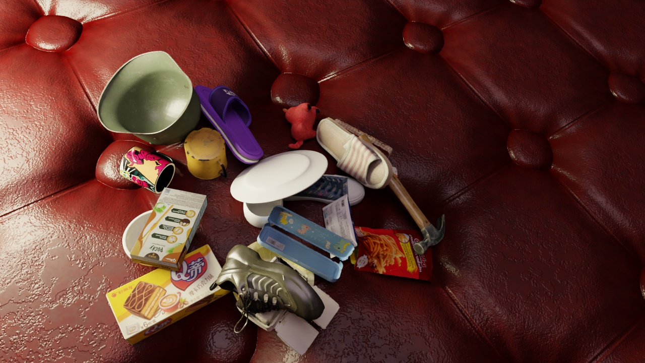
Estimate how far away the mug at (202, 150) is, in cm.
114.4
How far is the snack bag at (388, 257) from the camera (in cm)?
112.3
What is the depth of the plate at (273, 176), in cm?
110.8
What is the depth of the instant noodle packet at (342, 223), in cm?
111.3
